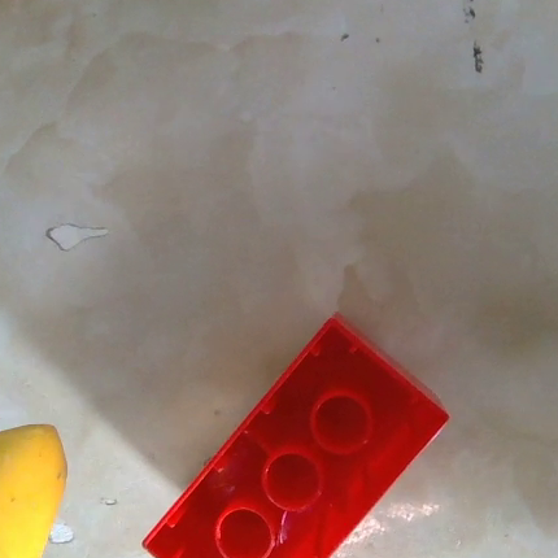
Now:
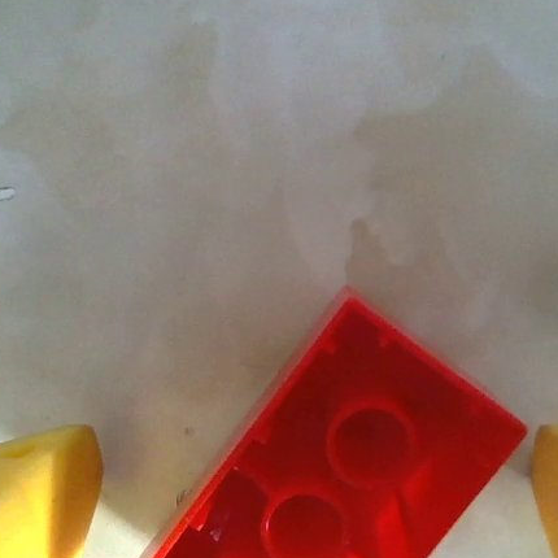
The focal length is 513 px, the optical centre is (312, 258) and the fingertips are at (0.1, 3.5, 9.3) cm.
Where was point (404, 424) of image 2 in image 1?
[364, 408]
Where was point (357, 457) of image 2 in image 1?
[331, 430]
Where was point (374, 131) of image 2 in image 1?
[364, 202]
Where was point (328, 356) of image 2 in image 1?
[314, 357]
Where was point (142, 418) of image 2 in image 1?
[184, 401]
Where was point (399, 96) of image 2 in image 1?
[383, 178]
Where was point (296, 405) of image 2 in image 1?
[291, 390]
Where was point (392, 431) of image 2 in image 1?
[356, 413]
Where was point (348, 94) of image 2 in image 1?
[346, 175]
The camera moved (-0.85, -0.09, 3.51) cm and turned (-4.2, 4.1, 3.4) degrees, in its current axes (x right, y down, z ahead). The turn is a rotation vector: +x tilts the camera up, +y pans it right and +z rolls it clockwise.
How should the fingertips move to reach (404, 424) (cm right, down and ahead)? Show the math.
Match in image 1: (364, 408)
Lens distortion: small
Without the rotation = (364, 408) rotated by (4.2, -4.1, -3.4) degrees = (334, 365)
Parallax in x = 334 - 404 = -70 px
Pixels from centre = 334 - 312 = 22 px
Depth = (focal length * move right - pixels from centre * move ahead) / parallax = (513 * (-0.85) - 22 * 3.51) / (-70) = (-436.05 - 77.22) / (-70) = -513.27 / (-70) = 7.3 cm
Right of the camera = (x - centre x) * depth / focal length = (404 - 312) * 7.3 / 513 = 1.3 cm
Down from the camera = (y - centre y) * depth / focal length = (424 - 258) * 7.3 / 513 = 2.4 cm
Offset = (right, down, depth) - fingertips = (1.3, 2.4, 7.3) - (0.1, 3.5, 9.3) = (1.2, -1.1, -2.0) cm
Would the fingertips close on that exact spot? no
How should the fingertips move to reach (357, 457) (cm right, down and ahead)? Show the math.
Match in image 1: (331, 430)
Lens distortion: small
Without the rotation = (331, 430) rotated by (4.2, -4.1, -3.4) degrees = (303, 389)
Parallax in y = 389 - 457 = -68 px
Pixels from centre = 389 - 258 = 131 px
Depth = (focal length * move down - pixels from centre * move ahead) / parallax = (513 * (-0.09) - 131 * 3.51) / (-68) = (-46.17 - 459.81) / (-68) = -505.98 / (-68) = 7.4 cm
Right of the camera = (x - centre x) * depth / focal length = (357 - 312) * 7.4 / 513 = 0.6 cm
Down from the camera = (y - centre y) * depth / focal length = (457 - 258) * 7.4 / 513 = 2.9 cm
Offset = (right, down, depth) - fingertips = (0.6, 2.9, 7.4) - (0.1, 3.5, 9.3) = (0.5, -0.6, -1.9) cm
Would the fingertips close on that exact spot? maybe
